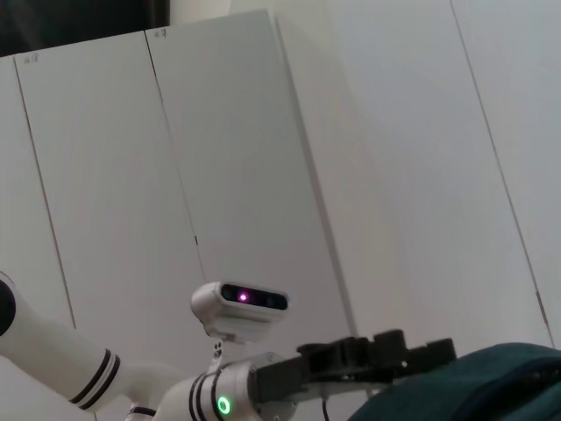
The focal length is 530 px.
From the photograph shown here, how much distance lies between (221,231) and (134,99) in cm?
45.3

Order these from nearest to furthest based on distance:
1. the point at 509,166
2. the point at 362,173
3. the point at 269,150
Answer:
the point at 509,166 < the point at 362,173 < the point at 269,150

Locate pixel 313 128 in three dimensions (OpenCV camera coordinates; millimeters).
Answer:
(76, -235, 1486)

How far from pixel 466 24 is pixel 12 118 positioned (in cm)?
123.5

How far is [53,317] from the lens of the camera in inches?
56.52

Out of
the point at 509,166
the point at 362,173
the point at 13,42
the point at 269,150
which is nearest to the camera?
the point at 509,166

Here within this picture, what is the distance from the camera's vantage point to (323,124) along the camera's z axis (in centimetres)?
139.4

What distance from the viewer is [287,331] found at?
151.6 cm

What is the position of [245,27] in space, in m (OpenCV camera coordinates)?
(-0.121, -0.552, 1.594)

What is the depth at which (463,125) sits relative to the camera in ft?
2.658

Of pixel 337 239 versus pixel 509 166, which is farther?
pixel 337 239

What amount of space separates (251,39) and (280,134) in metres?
0.301

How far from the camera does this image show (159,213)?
1508 mm

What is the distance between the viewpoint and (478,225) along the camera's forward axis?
2.730 ft

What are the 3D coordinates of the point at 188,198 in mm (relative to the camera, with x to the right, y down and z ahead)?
(-280, -40, 1523)

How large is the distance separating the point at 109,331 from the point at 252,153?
63.8 cm

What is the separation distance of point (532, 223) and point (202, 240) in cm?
98.1

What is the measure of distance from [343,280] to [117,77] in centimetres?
86.9

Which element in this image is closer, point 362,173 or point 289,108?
point 362,173

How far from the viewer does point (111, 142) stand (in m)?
1.507

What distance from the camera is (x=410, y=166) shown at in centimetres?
98.3

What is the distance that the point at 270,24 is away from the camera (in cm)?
159.9
